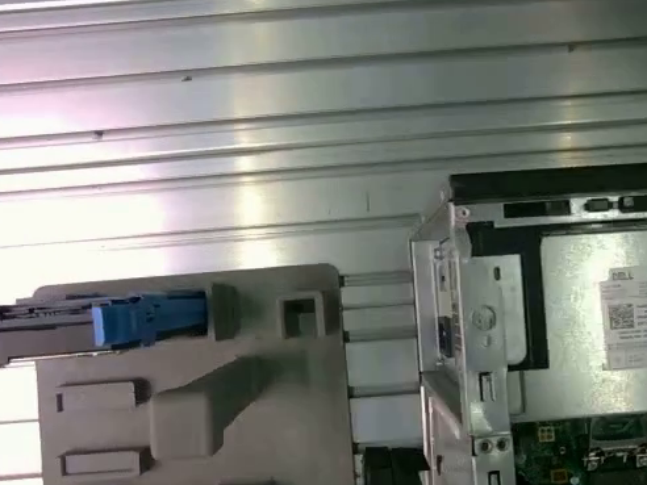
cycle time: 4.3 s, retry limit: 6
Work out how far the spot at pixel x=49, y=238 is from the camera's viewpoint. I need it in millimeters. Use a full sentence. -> The camera depth at the spot at pixel x=49, y=238 is 394 mm.
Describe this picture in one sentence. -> A top-down view of a ribbed metal work surface with a grey moulded plate and a blue part at lower left, and an open metal computer chassis with a green circuit board at lower right.
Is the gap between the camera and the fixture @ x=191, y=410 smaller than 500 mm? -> Yep
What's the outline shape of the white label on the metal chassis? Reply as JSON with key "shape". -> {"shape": "rectangular"}
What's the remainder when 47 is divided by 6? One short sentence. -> The remainder is 5.
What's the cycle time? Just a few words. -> 4.3 s
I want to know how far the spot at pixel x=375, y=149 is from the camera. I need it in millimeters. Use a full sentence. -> The camera sees the spot at pixel x=375, y=149 at a depth of 383 mm.
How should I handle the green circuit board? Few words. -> By the edges, with ESD protection.
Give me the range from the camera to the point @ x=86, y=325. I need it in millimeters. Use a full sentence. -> The distance between the lens and the point @ x=86, y=325 is 225 mm.
